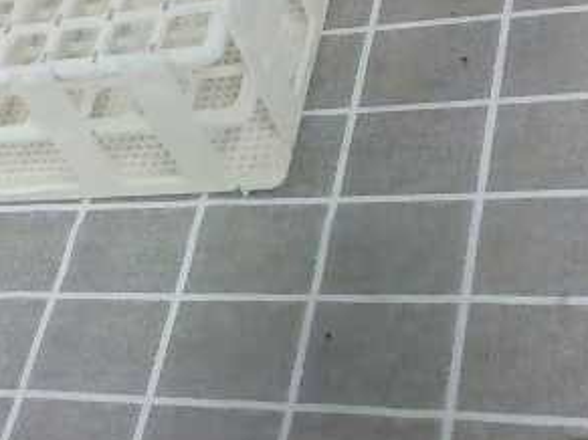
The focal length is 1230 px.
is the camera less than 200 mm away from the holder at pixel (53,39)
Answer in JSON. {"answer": false}
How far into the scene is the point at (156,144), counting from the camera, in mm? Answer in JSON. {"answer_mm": 410}
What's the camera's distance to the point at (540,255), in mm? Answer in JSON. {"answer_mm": 365}
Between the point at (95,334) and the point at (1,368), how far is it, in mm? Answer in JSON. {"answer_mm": 34}
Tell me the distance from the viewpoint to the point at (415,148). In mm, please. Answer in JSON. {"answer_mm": 402}
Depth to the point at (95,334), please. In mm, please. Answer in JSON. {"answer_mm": 394}
